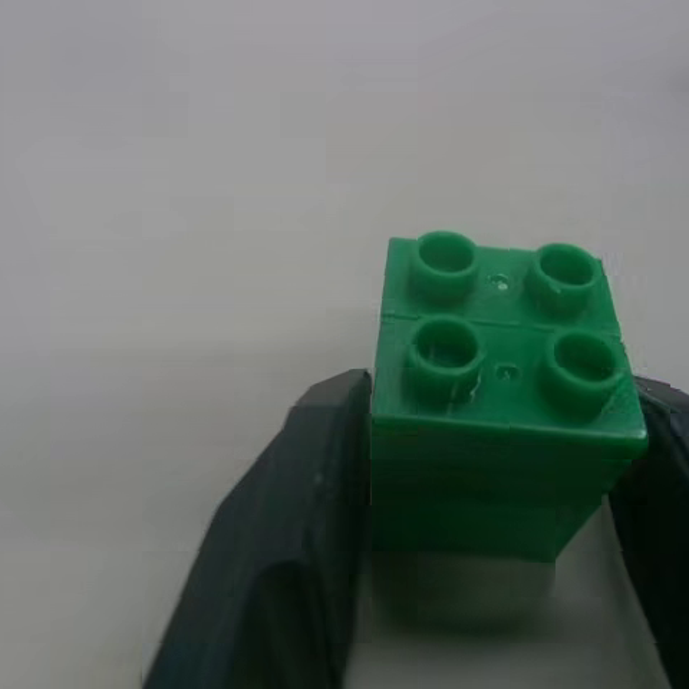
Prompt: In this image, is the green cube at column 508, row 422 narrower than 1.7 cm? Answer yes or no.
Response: no

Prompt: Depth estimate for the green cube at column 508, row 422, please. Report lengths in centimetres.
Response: about 6.9 cm

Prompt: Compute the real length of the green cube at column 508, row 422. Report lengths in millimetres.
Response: about 49 mm

